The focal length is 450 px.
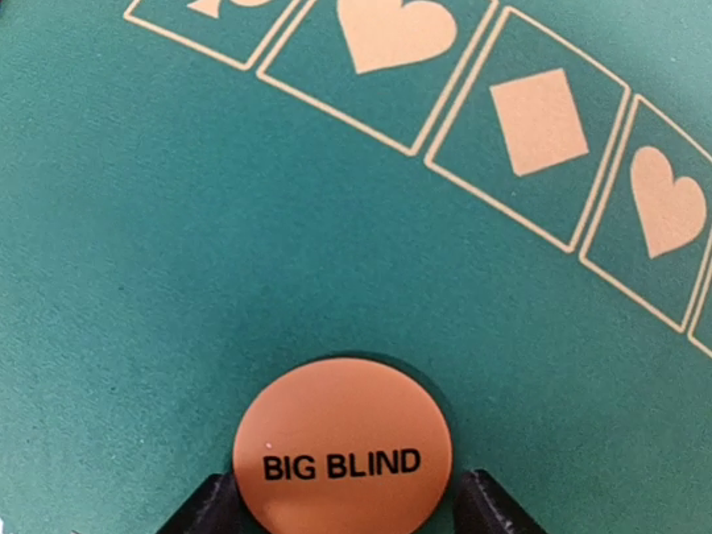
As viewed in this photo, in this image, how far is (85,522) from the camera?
90mm

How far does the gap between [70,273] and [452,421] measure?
0.098m

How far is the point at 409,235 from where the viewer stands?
0.099m

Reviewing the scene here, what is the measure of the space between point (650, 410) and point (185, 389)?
12.1cm

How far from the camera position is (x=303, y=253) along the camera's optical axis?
97 mm

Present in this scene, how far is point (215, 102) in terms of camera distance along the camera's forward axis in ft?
0.321

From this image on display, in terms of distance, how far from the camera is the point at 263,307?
3.79 inches

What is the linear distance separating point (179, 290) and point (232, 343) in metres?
0.017

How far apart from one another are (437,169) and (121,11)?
0.096 m

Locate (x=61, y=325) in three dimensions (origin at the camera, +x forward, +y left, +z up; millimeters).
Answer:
(93, 72, -15)

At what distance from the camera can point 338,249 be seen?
0.098 m

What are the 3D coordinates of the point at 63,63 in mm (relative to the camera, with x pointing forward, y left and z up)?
(96, 80, 56)

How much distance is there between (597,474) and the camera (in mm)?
99

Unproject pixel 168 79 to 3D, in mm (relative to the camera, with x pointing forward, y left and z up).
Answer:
(97, 46, 46)

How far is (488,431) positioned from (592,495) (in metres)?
0.040

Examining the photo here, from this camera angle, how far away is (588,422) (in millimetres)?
100

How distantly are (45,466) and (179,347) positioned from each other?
55mm

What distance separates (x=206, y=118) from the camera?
97 millimetres
